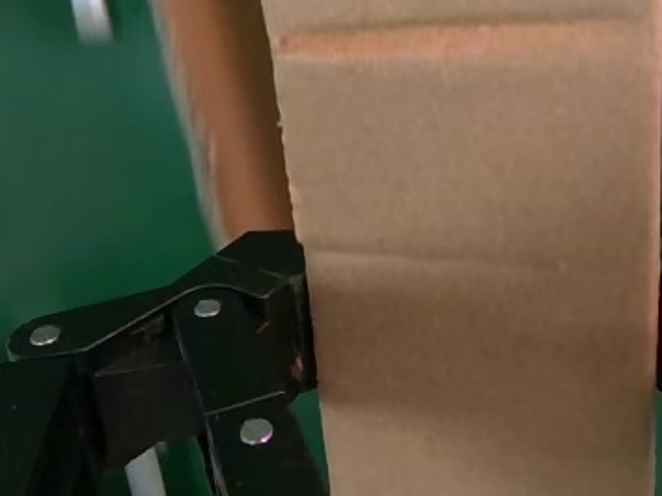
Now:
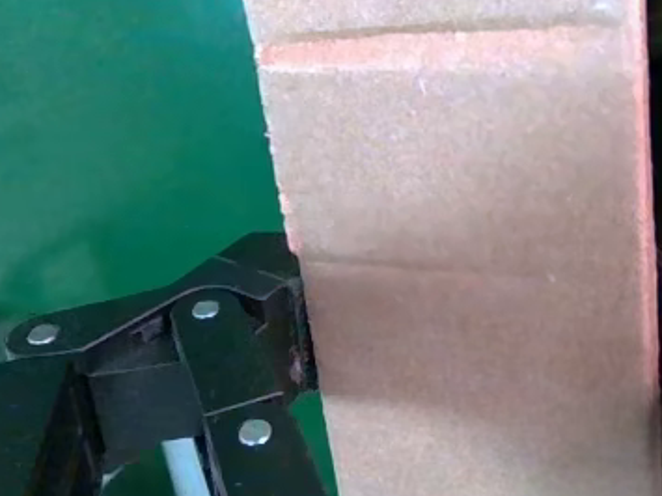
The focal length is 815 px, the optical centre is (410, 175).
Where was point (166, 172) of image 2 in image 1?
[123, 211]
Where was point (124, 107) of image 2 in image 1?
[86, 156]
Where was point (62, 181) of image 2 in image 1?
[32, 224]
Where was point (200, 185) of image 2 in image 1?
[151, 221]
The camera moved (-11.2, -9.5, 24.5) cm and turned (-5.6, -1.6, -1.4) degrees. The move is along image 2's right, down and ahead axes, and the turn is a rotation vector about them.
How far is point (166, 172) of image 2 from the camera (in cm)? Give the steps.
Match in image 1: (123, 211)
Lens distortion: small
Without the rotation = (123, 211) rotated by (5.6, 1.6, 1.4) degrees = (148, 125)
Parallax in y = 125 - 172 = -47 px
Pixels from centre = 125 - 175 = -50 px
Depth = (focal length · move down - pixels from centre · move ahead) / parallax = (815 · (-9.5) - (-50) · 24.5) / (-47) = (-7742.5 - (-1225)) / (-47) = -6517.5 / (-47) = 138.7 cm
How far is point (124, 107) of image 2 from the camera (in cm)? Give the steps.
Match in image 1: (86, 156)
Lens distortion: small
Without the rotation = (86, 156) rotated by (5.6, 1.6, 1.4) degrees = (111, 69)
Parallax in y = 69 - 107 = -38 px
Pixels from centre = 69 - 175 = -106 px
Depth = (focal length · move down - pixels from centre · move ahead) / parallax = (815 · (-9.5) - (-106) · 24.5) / (-38) = (-7742.5 - (-2597)) / (-38) = -5145.5 / (-38) = 135.4 cm
